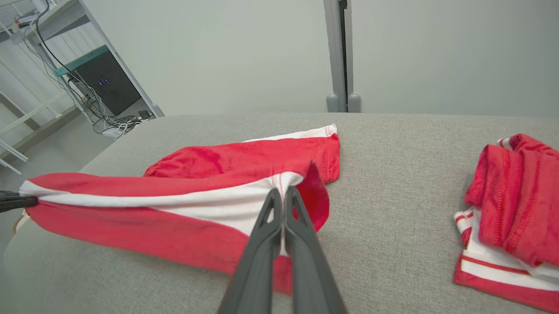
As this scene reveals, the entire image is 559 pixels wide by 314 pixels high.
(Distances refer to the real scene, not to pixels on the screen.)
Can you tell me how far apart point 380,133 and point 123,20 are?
1088 mm

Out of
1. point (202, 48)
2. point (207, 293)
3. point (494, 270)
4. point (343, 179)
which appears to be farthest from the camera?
point (202, 48)

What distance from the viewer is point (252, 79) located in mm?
796

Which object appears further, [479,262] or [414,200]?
[414,200]

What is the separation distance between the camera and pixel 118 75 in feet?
6.300

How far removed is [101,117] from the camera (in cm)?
190.7

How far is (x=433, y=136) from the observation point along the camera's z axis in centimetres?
29.3

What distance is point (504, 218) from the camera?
0.161 m

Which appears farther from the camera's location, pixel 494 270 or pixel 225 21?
pixel 225 21

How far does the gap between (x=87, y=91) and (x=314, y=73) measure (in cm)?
216.8

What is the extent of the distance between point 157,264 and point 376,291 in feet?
0.808

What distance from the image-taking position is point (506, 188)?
0.170m

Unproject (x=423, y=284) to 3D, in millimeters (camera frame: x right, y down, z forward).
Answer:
(121, 91, 176)

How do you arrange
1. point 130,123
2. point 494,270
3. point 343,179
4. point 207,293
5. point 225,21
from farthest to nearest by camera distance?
point 130,123, point 225,21, point 343,179, point 207,293, point 494,270

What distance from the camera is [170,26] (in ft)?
2.546

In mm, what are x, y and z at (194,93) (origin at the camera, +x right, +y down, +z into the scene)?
(-385, -378, 978)

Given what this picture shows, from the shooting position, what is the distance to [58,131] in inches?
71.44

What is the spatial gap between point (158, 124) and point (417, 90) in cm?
73.6

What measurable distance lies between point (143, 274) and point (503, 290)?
35.5cm

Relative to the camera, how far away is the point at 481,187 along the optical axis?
0.189 m

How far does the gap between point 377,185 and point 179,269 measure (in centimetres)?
25.1

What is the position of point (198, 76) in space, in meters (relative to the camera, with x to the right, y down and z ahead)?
(-0.339, -0.416, 0.894)
